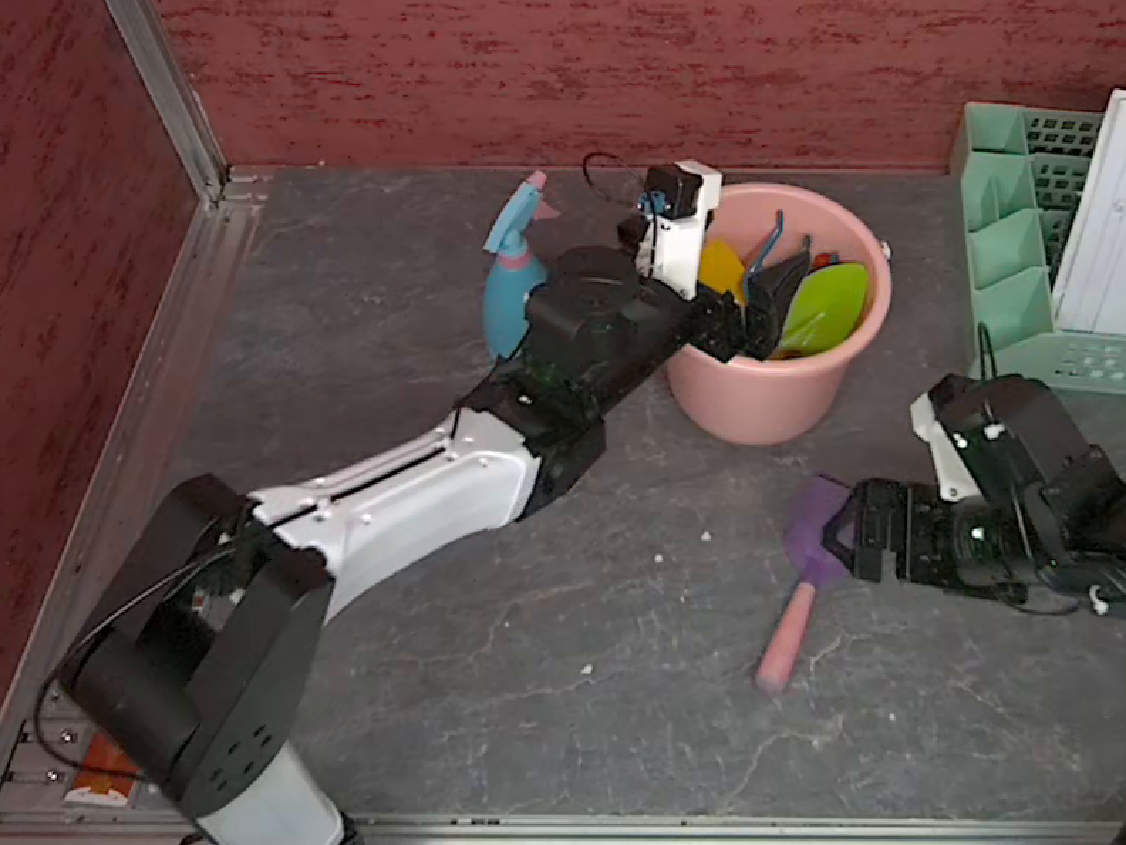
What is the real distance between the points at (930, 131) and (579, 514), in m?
0.617
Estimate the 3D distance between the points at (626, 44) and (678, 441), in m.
0.433
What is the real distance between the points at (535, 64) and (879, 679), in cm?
71.6
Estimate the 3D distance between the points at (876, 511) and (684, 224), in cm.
23.1
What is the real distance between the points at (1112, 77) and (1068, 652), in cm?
63.2
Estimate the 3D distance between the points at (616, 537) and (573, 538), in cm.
3.9
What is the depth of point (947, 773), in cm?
82.0
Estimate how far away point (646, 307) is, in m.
0.720
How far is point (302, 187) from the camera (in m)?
1.218
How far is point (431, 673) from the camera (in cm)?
86.3
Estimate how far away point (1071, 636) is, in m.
0.891
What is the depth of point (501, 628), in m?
0.889
